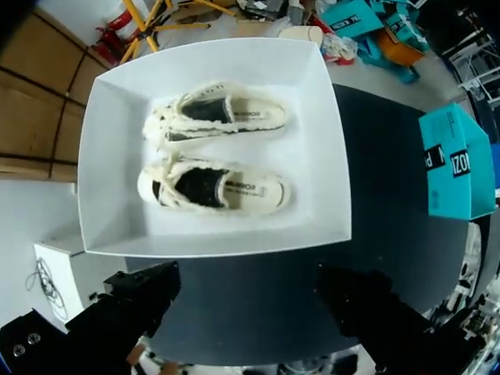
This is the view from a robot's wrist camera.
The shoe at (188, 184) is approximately 8.0 cm in width.
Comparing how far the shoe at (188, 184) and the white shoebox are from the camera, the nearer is the shoe.
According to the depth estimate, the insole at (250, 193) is 31.5 cm from the camera.
